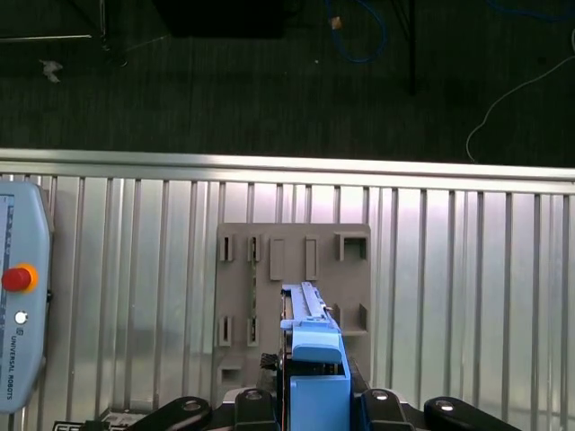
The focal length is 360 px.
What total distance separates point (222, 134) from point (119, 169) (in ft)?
2.82

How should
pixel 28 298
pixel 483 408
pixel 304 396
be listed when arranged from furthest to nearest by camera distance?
pixel 483 408 > pixel 28 298 > pixel 304 396

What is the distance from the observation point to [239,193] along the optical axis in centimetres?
49.1

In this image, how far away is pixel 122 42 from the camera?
1327mm

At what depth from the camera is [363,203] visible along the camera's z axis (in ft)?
1.61

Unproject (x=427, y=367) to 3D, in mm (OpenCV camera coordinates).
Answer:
(191, 202, 483)

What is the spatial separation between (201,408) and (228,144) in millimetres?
1275

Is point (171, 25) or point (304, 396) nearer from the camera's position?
point (304, 396)

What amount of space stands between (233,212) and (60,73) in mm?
1268

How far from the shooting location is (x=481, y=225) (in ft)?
1.60

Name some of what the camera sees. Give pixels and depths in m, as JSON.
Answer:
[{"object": "disk", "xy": [309, 328], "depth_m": 0.139}, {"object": "grey fixture plate", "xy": [239, 270], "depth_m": 0.479}, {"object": "teach pendant", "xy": [17, 305], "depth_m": 0.445}]

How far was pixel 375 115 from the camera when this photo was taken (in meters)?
1.31

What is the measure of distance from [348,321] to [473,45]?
4.312 ft

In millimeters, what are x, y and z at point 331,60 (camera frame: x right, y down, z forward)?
(164, -593, 1314)

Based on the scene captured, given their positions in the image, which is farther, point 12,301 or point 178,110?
point 178,110

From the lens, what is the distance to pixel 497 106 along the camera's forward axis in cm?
130.9

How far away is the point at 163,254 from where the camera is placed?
19.25 inches

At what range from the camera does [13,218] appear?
0.45m
